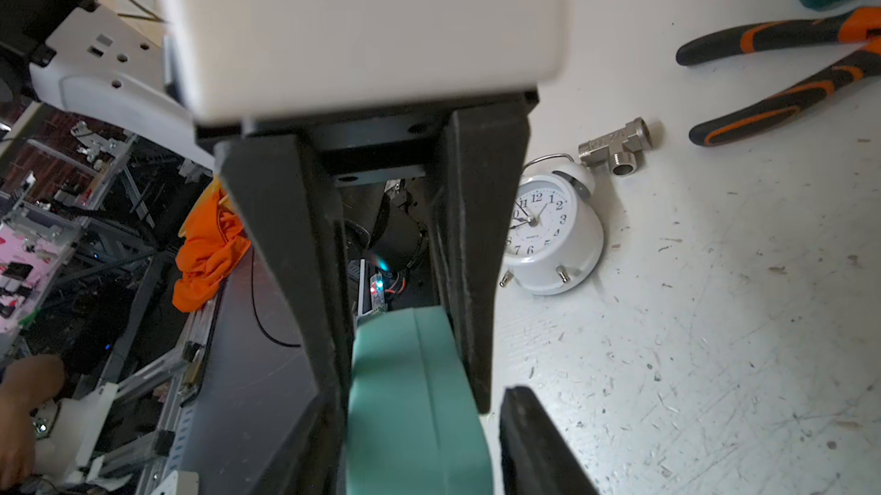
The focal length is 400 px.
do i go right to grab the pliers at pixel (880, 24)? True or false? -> True.
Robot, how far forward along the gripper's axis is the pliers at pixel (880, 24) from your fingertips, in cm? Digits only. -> 19.7
